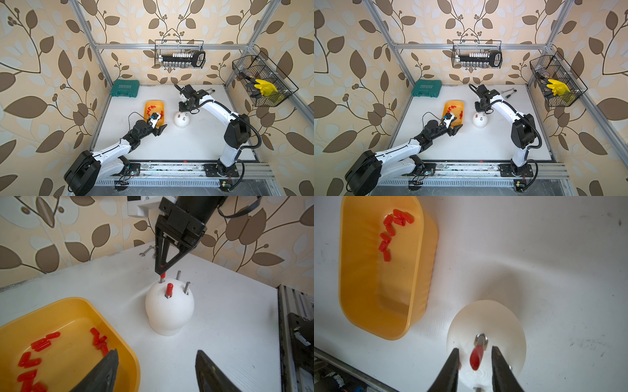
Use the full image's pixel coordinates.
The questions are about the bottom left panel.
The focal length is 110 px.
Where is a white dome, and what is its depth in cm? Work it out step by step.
Pixel: (169, 313)
Edges: (146, 310), (193, 298)
Size in pixels = sqrt((193 - 146)^2 + (310 - 298)^2) = 49 px
True size: about 11.1 cm
Depth = focal length * true size / size in pixels = 110 * 11.1 / 49 = 24.9 cm
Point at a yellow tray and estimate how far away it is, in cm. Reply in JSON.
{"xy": [71, 357], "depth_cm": 22.2}
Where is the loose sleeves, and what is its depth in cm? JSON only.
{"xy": [41, 344], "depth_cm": 22.5}
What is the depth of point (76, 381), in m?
0.196
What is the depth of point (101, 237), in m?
0.515
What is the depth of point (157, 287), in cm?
24.4
